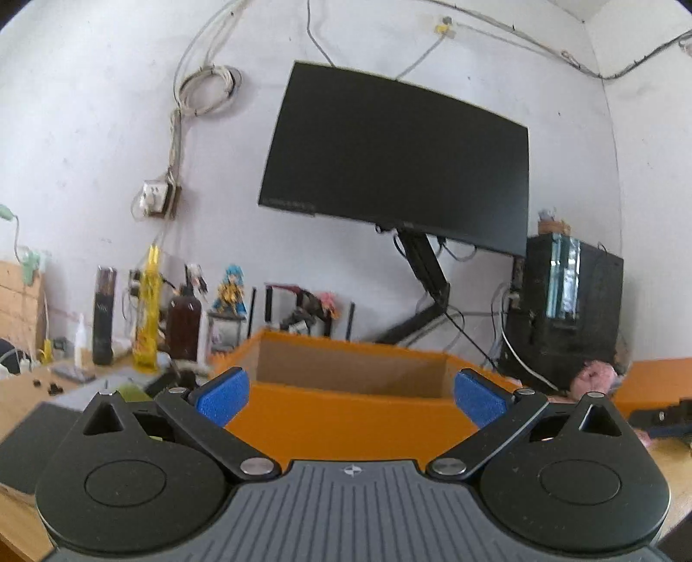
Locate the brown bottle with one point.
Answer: [184, 327]
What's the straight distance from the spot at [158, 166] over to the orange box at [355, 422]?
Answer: 0.957 m
